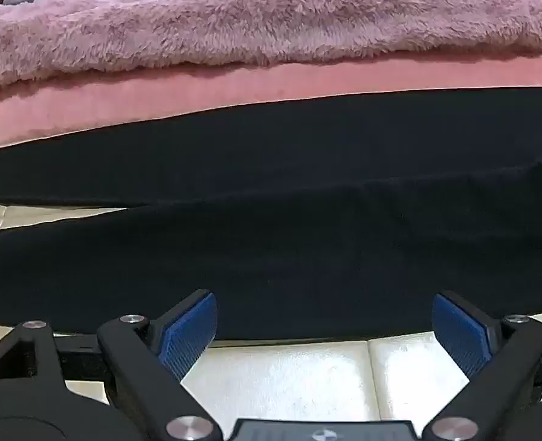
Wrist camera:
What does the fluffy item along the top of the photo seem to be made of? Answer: It seems to be made of soft, fur-like plush fabric.
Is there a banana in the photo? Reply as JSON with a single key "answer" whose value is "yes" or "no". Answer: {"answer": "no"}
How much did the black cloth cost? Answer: Can't tell from the photo.
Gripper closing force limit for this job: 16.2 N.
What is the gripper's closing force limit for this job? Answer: The closing force limit is 16.2 N.
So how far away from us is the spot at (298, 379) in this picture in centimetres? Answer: approximately 32.3 cm
